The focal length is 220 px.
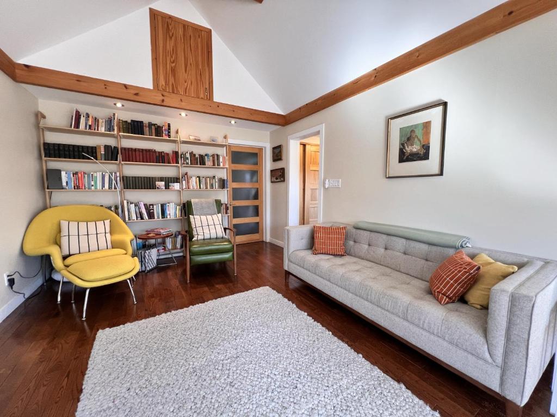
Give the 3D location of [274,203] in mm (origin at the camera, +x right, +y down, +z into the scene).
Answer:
(-76, -111, 4703)

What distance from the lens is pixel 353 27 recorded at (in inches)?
88.7

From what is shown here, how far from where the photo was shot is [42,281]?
2.68m

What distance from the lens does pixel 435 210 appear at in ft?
6.88

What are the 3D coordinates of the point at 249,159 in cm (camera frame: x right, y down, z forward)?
(-61, -105, 468)

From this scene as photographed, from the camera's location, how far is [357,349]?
1635 millimetres

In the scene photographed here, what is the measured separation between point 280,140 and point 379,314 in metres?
3.56

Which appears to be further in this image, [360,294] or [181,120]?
[181,120]

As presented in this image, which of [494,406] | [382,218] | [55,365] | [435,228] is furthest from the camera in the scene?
[382,218]

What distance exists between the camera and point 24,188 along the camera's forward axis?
243 centimetres

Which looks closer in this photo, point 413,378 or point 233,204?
point 413,378

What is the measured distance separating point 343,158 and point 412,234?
4.67ft

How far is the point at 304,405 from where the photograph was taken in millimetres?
1184

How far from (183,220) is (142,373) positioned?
2617mm

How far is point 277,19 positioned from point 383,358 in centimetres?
362

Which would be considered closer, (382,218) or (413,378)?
(413,378)

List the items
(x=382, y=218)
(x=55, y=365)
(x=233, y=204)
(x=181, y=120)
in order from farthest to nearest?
(x=233, y=204) > (x=181, y=120) > (x=382, y=218) > (x=55, y=365)

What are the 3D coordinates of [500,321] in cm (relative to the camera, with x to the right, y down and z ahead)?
(110, 56, 109)

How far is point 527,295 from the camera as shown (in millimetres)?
1011

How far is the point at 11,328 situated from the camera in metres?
1.86

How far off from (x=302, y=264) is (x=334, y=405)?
1.34 m

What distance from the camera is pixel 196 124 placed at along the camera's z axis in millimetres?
3986

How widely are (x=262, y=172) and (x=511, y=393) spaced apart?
439cm
